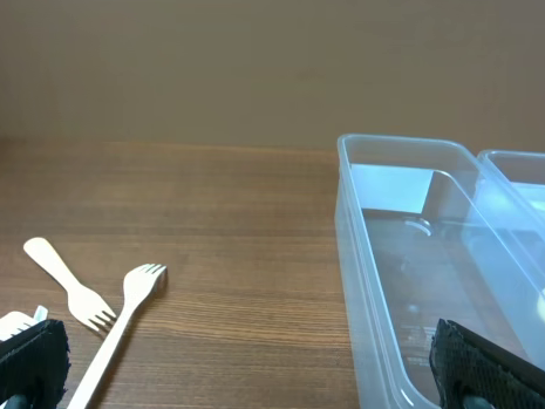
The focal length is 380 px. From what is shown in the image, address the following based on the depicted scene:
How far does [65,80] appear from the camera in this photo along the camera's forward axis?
22.14 inches

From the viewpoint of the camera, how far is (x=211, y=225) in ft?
1.395

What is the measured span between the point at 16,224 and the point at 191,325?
252 mm

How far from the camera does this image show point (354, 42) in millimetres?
530

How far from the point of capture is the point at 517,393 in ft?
0.222

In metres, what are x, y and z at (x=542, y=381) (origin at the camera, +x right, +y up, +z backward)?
(0.045, -0.030, -0.066)

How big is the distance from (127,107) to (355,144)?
14.62 inches

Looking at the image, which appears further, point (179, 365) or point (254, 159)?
point (254, 159)

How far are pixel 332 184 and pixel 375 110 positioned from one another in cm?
15.0

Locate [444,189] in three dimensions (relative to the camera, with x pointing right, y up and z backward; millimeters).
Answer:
(187, 17, -424)

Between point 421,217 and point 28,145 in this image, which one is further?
point 28,145

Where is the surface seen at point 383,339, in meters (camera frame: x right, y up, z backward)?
(0.054, -0.066, -0.189)

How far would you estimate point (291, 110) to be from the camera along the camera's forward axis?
22.95 inches

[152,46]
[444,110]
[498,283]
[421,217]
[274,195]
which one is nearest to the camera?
[498,283]

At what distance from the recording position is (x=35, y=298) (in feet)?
1.046

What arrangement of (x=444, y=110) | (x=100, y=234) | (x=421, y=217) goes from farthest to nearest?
1. (x=444, y=110)
2. (x=421, y=217)
3. (x=100, y=234)

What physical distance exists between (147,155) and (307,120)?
25.1cm

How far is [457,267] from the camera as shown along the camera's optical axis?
0.383m

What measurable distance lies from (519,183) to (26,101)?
684 millimetres

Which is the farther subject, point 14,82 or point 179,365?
point 14,82

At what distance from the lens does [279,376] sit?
0.272 m

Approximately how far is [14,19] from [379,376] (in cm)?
63.7

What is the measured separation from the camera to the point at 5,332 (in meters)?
0.276
